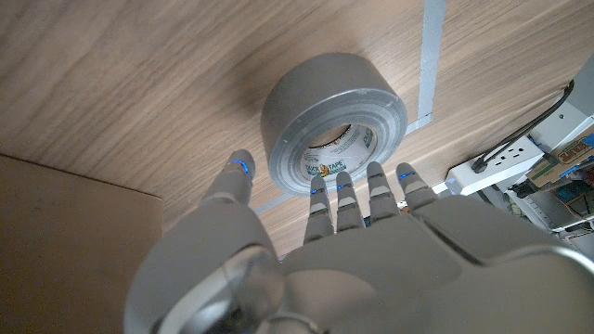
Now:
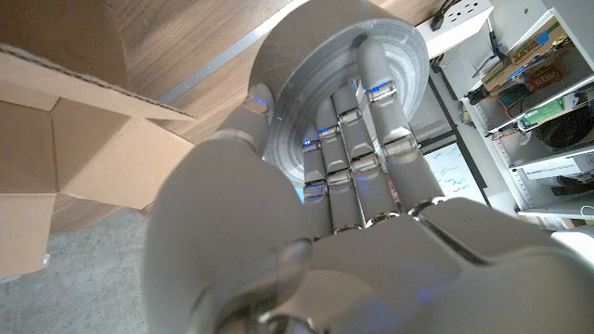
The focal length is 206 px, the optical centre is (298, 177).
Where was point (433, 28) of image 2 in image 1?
[476, 171]
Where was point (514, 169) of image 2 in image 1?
out of view
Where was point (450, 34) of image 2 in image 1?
[495, 176]
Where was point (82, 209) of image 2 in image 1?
hidden
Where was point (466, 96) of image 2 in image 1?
[510, 188]
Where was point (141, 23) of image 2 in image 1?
[185, 202]
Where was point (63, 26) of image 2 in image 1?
[107, 246]
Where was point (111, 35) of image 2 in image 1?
[153, 231]
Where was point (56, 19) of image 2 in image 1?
[102, 242]
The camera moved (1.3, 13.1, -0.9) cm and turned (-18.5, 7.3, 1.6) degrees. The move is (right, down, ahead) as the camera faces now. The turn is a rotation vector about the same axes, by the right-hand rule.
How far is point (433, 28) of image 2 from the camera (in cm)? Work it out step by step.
Same point in image 1: (476, 171)
Lens distortion: small, but non-square pixels can throw off triangulation
Depth by eye ≈ 42.8 cm
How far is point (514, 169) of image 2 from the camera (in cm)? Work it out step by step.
Same point in image 1: out of view, so can't triangulate
Depth by eye ≈ 163.4 cm
